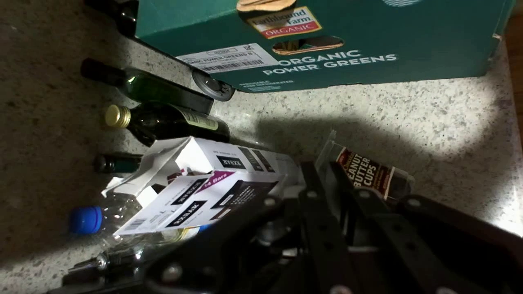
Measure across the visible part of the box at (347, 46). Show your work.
Physical span ≈ 42.2 cm
Edge pixels: (152, 46), (496, 46)
Apparent span = 496 − 152 = 344 px
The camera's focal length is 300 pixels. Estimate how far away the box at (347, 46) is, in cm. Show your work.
Distance from the camera = focal length × physical span / apparent span = 300 × 42.2 / 344 = 36.8 cm
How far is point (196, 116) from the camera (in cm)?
57.0
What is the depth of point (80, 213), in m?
0.434
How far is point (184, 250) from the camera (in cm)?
9.3
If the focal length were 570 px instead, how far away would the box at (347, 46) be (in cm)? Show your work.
Distance from the camera = focal length × physical span / apparent span = 570 × 42.2 / 344 = 69.9 cm
